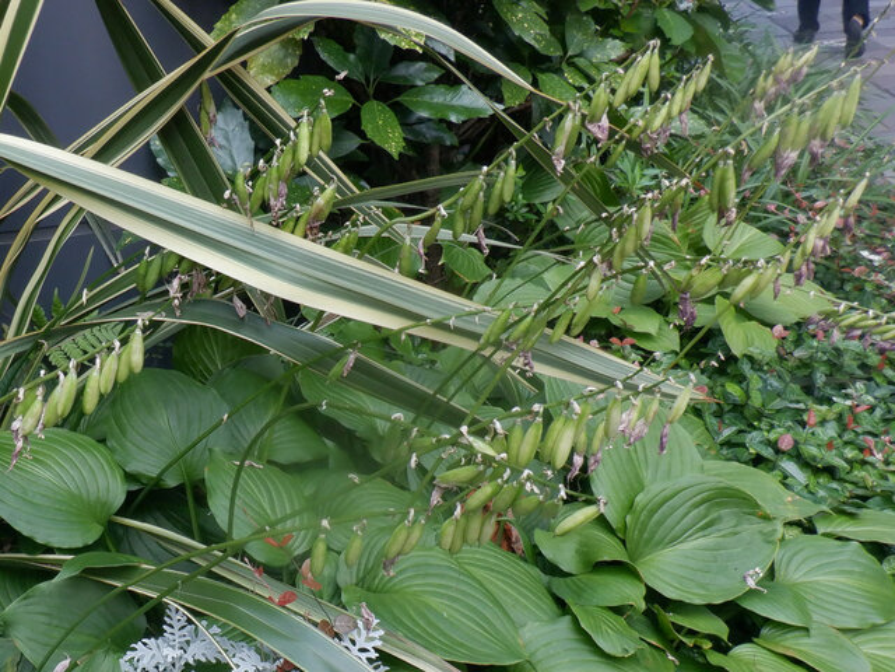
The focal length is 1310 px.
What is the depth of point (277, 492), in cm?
129.7
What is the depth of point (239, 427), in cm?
141.0
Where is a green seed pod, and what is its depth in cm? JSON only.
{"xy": [67, 392], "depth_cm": 97.8}
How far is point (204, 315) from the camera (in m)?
1.264
